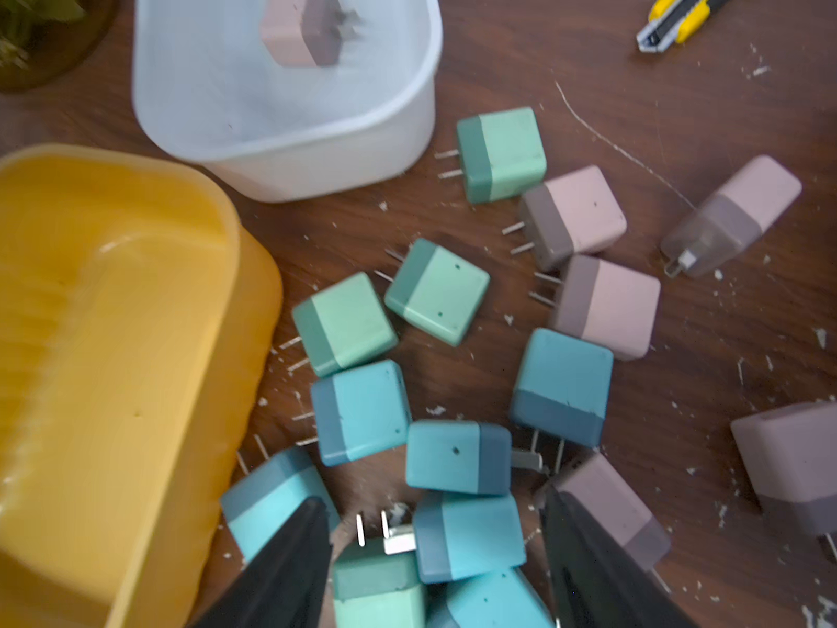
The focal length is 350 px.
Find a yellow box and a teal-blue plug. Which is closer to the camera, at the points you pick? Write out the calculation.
Yellow box: pixel (93, 291), depth: about 24.2 cm
Teal-blue plug: pixel (463, 535), depth: about 15.8 cm
Compare the depths: 15.8 < 24.2
Closer to the camera: teal-blue plug
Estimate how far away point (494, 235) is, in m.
0.23
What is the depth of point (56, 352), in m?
0.23
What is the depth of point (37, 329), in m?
0.22
